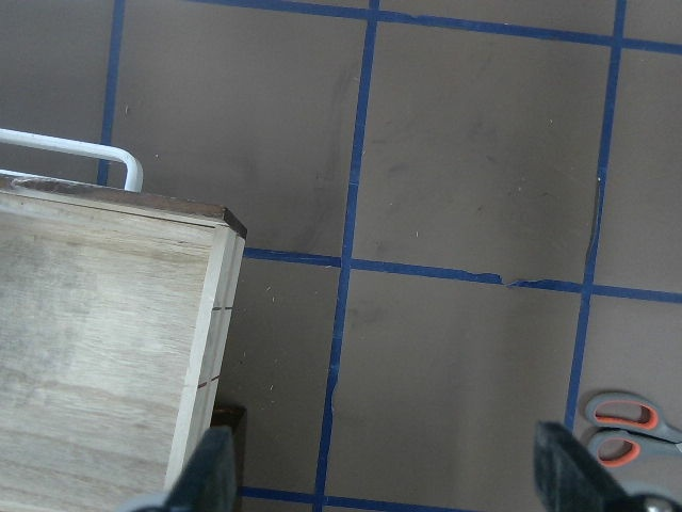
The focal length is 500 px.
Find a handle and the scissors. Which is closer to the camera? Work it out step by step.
Handle: pixel (36, 141), depth ≈ 36.3 cm
Scissors: pixel (647, 436), depth ≈ 48.6 cm
Compare the depths: 36.3 < 48.6
Answer: handle
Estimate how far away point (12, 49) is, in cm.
46.9
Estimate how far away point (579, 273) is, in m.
0.481
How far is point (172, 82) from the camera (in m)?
0.471
